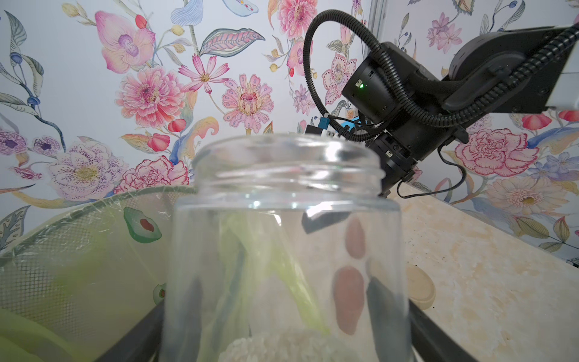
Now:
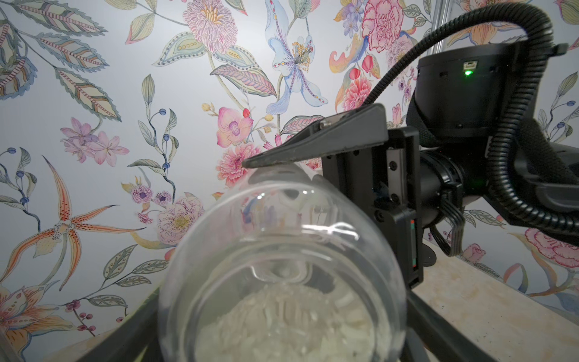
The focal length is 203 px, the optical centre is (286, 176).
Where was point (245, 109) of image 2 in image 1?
[138, 17]
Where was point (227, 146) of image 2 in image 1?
[124, 71]
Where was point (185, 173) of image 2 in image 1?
[68, 110]
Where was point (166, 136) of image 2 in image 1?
[15, 56]
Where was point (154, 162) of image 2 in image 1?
[11, 97]
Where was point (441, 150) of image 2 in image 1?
moved
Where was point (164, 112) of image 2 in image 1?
out of view
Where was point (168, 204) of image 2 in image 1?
[59, 154]
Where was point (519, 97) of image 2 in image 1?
moved
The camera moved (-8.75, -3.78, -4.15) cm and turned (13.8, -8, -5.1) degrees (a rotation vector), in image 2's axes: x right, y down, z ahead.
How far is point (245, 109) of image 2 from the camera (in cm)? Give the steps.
Same point in image 1: (138, 17)
Lens distortion: small, but non-square pixels can throw off triangulation
Estimated depth ≈ 48.8 cm
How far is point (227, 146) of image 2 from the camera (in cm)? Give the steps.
Same point in image 1: (124, 71)
Lens distortion: small, but non-square pixels can throw off triangulation
Estimated depth ≈ 49.0 cm
